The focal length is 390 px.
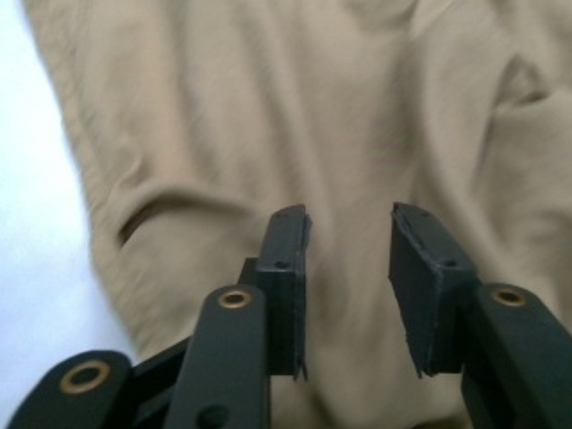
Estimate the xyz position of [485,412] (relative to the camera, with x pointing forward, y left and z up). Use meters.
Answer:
(0.063, -0.034, -0.033)

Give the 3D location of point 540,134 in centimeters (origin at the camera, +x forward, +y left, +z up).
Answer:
(17.5, -12.1, 3.8)

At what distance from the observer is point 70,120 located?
184mm

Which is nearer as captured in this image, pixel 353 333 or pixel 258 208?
pixel 353 333

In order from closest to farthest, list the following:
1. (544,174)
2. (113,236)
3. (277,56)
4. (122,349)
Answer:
(122,349), (113,236), (544,174), (277,56)

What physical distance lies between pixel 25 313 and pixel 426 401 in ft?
0.430

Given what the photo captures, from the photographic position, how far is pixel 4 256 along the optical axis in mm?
148

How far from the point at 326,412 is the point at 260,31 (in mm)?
177

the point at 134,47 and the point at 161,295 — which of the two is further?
the point at 134,47

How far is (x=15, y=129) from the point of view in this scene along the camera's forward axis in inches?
7.15

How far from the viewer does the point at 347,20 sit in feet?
0.689

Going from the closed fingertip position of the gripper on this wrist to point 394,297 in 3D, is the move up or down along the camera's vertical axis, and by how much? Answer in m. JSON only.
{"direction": "down", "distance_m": 0.020}

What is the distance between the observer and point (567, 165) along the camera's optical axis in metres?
0.166

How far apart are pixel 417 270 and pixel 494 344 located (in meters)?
0.026

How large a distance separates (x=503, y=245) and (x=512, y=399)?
0.371 ft

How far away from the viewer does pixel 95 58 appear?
19.4 cm

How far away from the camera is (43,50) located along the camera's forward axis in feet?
0.693

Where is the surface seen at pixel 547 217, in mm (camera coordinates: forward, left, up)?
(155, -110, -1)

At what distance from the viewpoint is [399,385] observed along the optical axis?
103 mm

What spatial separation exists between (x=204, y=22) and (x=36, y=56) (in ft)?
0.293

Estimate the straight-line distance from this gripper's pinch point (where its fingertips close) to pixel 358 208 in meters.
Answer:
0.051

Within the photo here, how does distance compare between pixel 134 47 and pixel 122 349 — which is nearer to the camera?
pixel 122 349

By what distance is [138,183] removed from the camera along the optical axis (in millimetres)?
155

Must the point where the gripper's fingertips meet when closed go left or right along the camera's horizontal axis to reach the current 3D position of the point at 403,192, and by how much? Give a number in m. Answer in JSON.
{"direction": "right", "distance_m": 0.034}

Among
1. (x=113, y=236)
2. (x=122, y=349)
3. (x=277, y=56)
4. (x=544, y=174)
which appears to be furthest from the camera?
(x=277, y=56)

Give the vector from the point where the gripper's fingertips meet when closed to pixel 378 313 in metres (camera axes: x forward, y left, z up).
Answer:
(0.010, -0.013, -0.024)

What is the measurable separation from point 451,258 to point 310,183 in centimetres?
9.2
